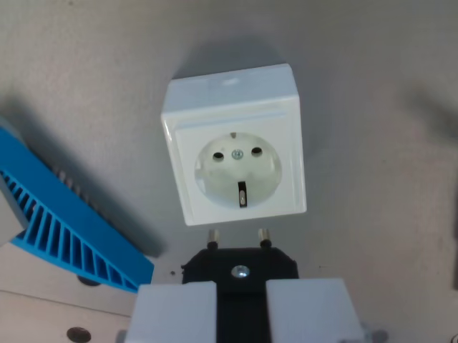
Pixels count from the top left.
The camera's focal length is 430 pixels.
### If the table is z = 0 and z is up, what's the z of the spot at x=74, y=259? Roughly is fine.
It's 3 centimetres up.

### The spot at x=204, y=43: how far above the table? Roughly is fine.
It's 0 centimetres up.

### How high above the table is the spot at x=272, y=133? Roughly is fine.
It's 5 centimetres up.

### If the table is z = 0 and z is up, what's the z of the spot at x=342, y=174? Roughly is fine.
It's 0 centimetres up.

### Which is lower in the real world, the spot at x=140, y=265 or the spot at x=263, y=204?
The spot at x=140, y=265 is lower.

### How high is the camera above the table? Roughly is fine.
It's 22 centimetres up.

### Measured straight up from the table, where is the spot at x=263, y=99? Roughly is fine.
It's 4 centimetres up.

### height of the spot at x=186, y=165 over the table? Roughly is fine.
Its height is 5 centimetres.

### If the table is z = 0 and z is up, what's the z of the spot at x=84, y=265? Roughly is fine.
Its height is 3 centimetres.

